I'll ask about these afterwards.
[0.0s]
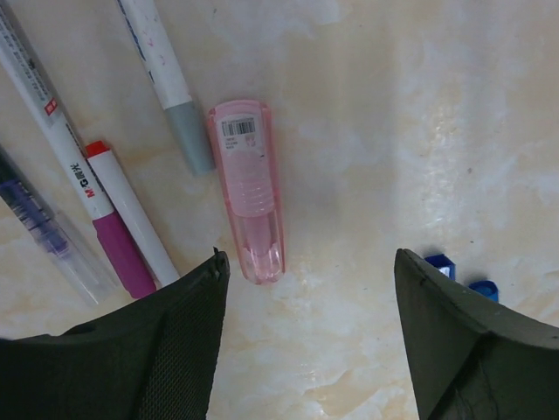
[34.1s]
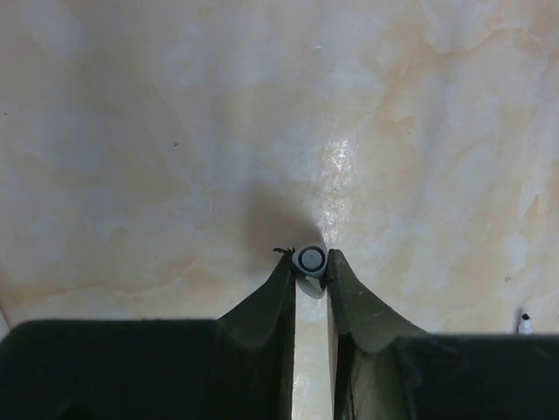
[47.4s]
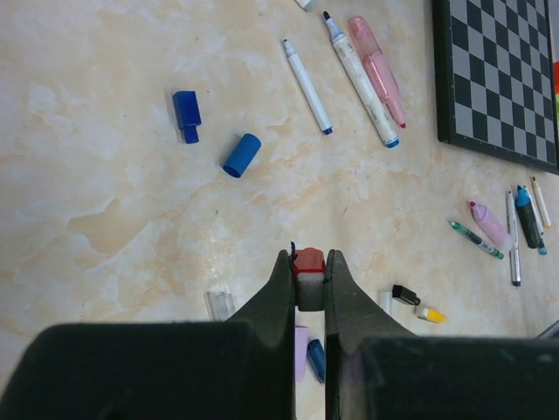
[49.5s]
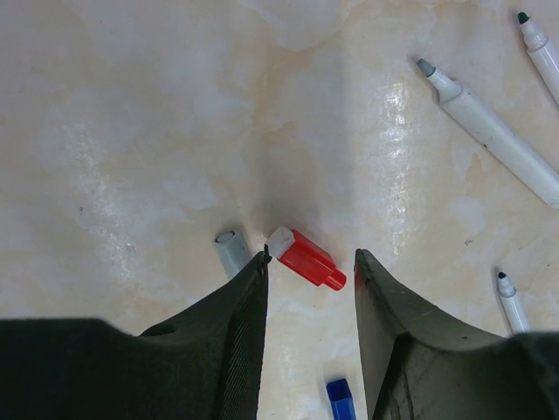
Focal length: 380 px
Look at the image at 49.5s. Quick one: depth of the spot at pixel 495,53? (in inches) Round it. That's 6 in.
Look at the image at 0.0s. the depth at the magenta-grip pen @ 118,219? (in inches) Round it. About 7 in.
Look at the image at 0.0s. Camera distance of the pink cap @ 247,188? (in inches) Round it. Maybe 6 in.
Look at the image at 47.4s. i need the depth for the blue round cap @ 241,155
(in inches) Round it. It's roughly 11 in from the lens.
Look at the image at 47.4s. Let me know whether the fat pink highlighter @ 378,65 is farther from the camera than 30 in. nope
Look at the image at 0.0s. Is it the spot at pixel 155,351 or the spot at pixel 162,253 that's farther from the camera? The spot at pixel 162,253 is further away.
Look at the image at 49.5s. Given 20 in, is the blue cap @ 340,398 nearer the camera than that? yep
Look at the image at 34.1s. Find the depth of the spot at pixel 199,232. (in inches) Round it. I'd say 6 in.
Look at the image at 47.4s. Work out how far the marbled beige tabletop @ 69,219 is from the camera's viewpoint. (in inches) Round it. About 9 in.
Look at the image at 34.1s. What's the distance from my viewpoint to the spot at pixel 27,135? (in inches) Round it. About 5 in.
